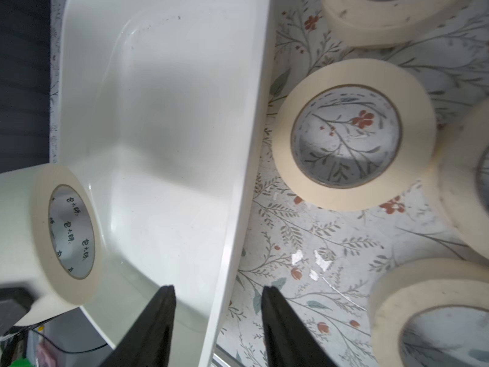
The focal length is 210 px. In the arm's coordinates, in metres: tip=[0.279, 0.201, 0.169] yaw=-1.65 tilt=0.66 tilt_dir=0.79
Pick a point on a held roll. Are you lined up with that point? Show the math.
Held roll: pixel (14, 228)
Spot straight below the gripper: (293, 220)
Error right in the picture ≈ -0.133 m
Error up in the picture ≈ 0.019 m (as if seen from straight overhead; perspective puts the point's pixel below the landing spot)
Picture right, in the arm's axes = (cos(yaw), sin(yaw)) = (cos(-1.65), sin(-1.65)) = (-0.079, -0.997)
Picture up, in the arm's axes = (-sin(yaw), cos(yaw)) = (0.997, -0.079)
Move = error right * picture right + error up * picture up = -0.133 * (-0.079, -0.997) + 0.019 * (0.997, -0.079) = (0.029, 0.131) m
Goal = tip + move = (0.279, 0.201) + (0.029, 0.131) = (0.308, 0.332) m
Distance to move = sqrt(0.029^2 + 0.131^2) = 0.134 m
Lined up (within 0.02 m)? 0.134 >= 0.02, so no
